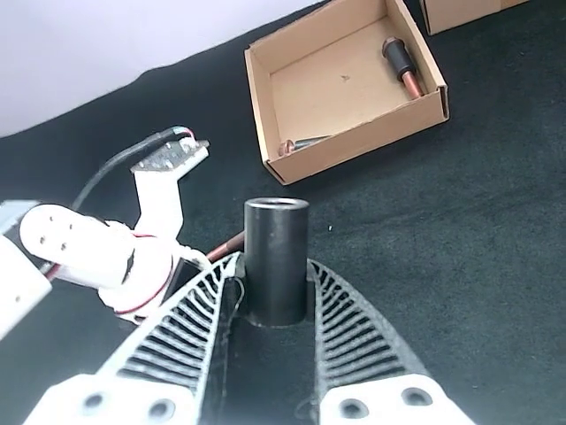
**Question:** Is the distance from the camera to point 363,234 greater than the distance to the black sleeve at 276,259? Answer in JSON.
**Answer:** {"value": true}

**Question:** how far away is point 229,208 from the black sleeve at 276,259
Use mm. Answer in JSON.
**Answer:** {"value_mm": 285}

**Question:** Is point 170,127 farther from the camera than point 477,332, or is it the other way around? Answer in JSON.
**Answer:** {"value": "point 170,127"}

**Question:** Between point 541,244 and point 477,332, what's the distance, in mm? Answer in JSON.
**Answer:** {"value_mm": 70}

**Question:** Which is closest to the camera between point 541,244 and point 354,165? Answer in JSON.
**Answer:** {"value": "point 541,244"}

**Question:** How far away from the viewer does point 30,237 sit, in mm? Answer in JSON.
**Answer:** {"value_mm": 201}

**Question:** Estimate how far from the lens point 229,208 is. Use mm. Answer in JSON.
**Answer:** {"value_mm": 401}

